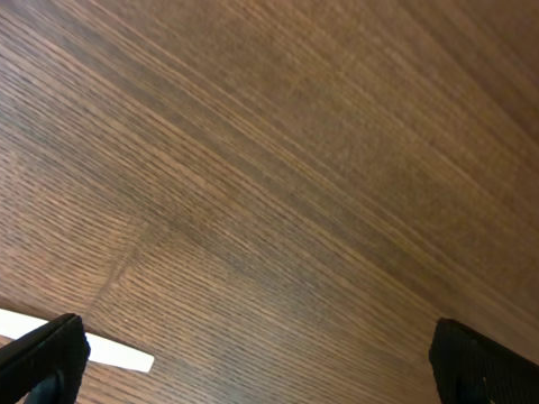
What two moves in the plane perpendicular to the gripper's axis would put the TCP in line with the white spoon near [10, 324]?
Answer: Go 4.2 inches left and 1.6 inches down.
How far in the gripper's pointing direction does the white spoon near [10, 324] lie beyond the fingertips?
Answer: Close to 1.8 inches.
